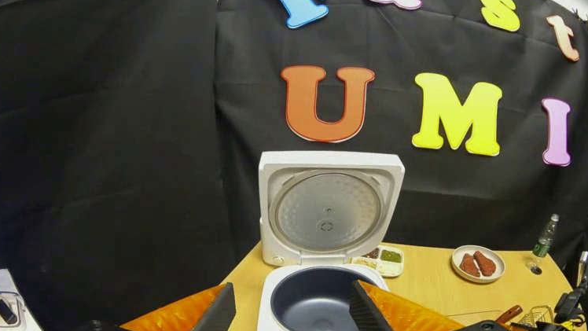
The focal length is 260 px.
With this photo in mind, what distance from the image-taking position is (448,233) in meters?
0.78

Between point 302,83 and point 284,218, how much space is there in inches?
22.45

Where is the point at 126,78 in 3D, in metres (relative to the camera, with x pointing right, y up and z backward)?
(-0.494, 0.300, -0.578)

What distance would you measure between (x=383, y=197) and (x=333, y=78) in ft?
1.81

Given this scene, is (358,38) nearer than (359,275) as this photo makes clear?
No

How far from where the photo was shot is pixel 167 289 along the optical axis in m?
0.74

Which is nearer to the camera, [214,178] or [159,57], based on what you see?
[159,57]

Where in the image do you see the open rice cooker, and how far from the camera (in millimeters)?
[318, 301], 430 millimeters

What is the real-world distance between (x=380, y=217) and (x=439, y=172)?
496 millimetres

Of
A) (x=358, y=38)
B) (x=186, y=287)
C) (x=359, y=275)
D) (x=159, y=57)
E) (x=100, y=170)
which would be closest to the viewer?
(x=359, y=275)

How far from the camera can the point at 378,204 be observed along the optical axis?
0.39m

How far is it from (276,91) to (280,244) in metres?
0.60

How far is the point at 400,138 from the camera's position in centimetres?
76.7

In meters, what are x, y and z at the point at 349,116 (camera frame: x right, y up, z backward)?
(0.179, 0.182, -0.789)

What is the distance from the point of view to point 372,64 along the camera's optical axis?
737mm

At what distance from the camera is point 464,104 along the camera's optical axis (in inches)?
26.56

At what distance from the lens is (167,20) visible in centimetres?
62.0

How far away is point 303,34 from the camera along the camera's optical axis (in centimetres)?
76.7
